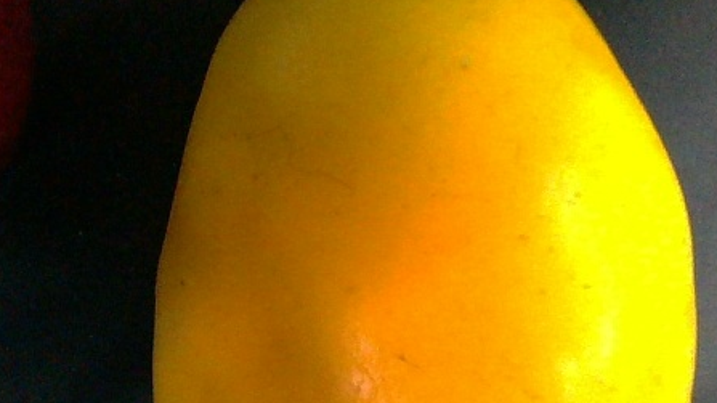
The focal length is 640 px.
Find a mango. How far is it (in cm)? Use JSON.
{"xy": [421, 307], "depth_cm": 6.0}
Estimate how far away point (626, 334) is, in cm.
6.2
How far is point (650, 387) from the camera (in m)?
0.06
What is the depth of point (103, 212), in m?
0.11
